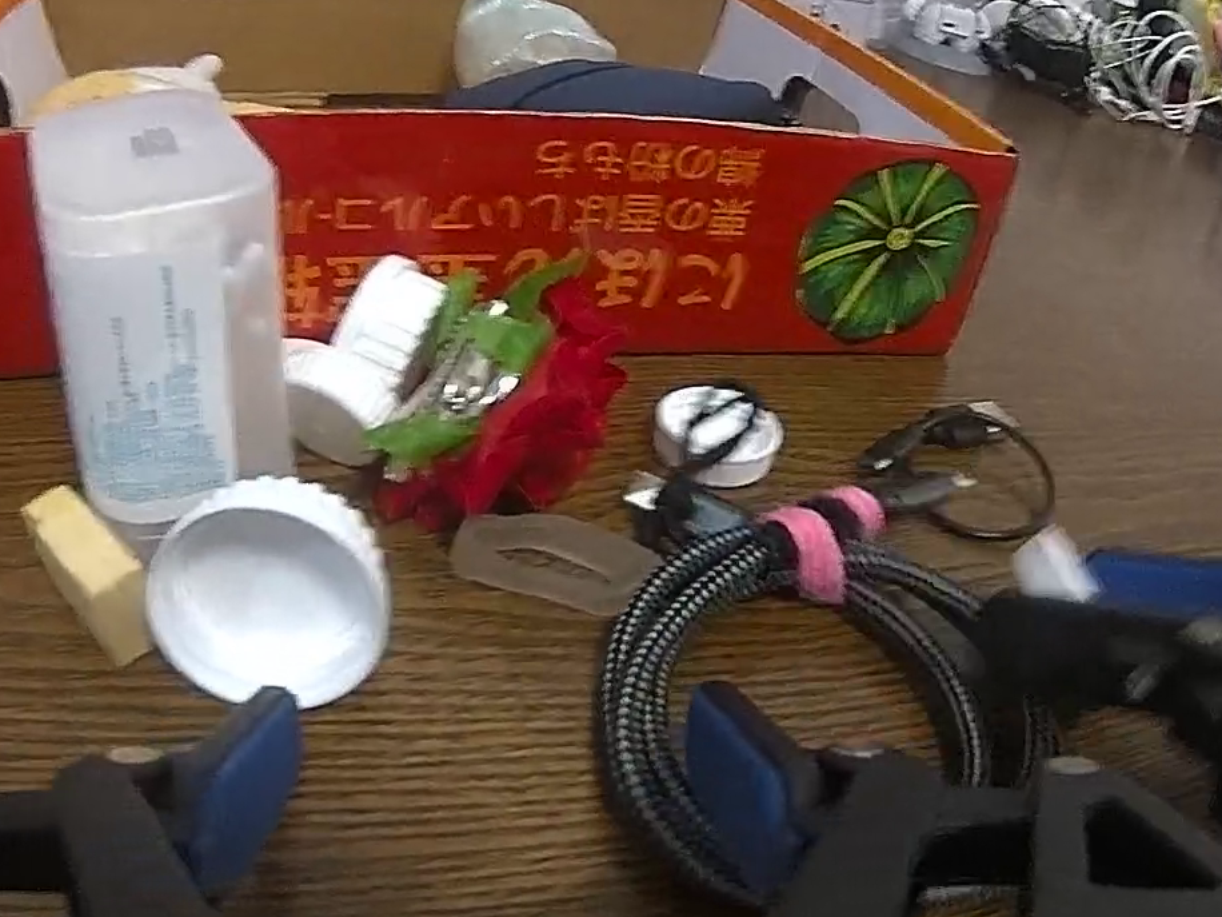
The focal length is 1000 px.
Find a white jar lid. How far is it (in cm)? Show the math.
Pixel: (268, 602)
Opposite edges: (145, 581), (390, 599)
Span in pixels = √((390 − 145)² + (599 − 581)²) = 246 px
True span ≈ 4.1 cm
Depth = focal length × true span / span in pixels = 1000 × 4.1 / 246 = 16.7 cm
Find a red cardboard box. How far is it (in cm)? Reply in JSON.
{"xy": [635, 242], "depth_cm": 24.9}
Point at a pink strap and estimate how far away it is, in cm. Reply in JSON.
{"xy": [815, 542], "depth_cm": 19.3}
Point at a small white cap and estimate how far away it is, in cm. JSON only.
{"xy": [715, 422], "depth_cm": 23.5}
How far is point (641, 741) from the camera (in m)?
0.163
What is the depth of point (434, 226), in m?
0.236
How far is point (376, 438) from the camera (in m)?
0.201
